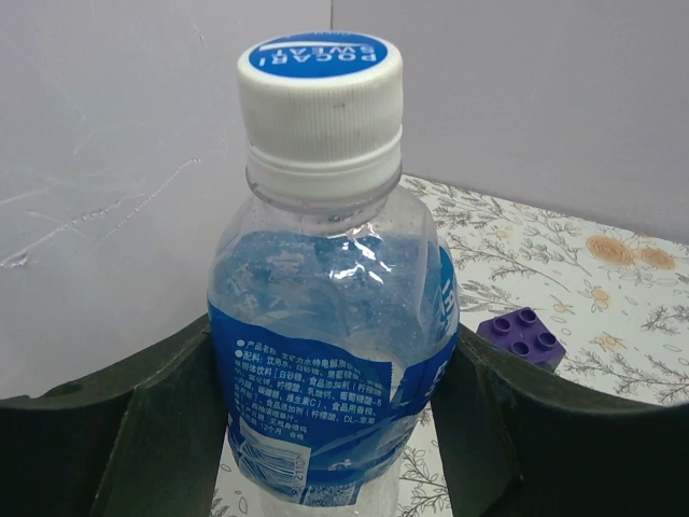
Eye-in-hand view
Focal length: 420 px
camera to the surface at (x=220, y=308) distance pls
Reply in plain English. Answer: Close to 3.9 inches.
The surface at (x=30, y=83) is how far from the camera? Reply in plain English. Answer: Approximately 5.7 inches.
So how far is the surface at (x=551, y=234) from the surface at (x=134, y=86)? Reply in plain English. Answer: 14.2 inches or so.
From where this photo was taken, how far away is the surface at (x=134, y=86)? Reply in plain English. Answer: Roughly 7.5 inches.
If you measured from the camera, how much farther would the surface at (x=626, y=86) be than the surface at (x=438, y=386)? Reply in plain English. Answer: It's 8.7 inches farther away.
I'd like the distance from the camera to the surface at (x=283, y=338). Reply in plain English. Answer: It's roughly 3.7 inches from the lens.
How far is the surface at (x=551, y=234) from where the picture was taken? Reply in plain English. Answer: 15.5 inches, roughly.
